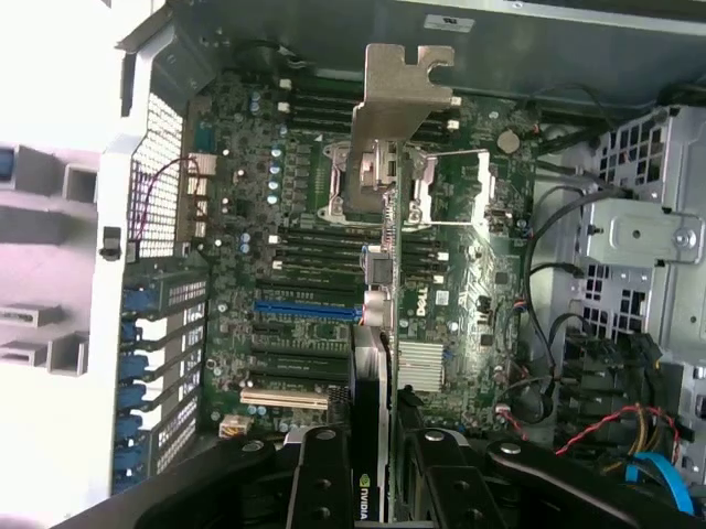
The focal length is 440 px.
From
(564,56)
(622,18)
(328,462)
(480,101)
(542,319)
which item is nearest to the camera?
(328,462)

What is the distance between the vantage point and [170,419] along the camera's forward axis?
0.321 metres

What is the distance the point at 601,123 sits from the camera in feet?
1.313

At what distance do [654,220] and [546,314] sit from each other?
0.430 feet

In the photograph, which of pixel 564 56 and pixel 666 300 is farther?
pixel 666 300

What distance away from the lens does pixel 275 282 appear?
15.29 inches

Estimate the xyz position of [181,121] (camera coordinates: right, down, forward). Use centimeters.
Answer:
(-13.6, -11.8, 34.3)

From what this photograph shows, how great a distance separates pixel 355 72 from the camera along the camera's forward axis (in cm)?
37.7

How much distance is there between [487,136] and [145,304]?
1.027 feet

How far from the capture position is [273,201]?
38.0 centimetres

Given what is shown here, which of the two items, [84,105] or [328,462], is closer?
[328,462]

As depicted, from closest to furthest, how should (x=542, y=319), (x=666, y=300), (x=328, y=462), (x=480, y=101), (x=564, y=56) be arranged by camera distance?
1. (x=328, y=462)
2. (x=564, y=56)
3. (x=666, y=300)
4. (x=480, y=101)
5. (x=542, y=319)

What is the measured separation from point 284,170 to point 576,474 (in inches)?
13.51

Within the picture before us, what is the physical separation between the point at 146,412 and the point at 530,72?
0.375m

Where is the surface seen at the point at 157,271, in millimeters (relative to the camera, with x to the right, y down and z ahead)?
(-142, 2, 315)

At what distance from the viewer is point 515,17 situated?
0.808ft

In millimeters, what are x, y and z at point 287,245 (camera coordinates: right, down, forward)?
(-57, -22, 386)

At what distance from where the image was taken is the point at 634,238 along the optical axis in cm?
31.6

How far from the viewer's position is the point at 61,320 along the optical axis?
40.3cm

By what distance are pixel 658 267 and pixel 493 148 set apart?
16.3cm

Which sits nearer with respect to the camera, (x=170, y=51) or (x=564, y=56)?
(x=170, y=51)

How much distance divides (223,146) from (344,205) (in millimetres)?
121

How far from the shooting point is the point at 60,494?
0.416 metres
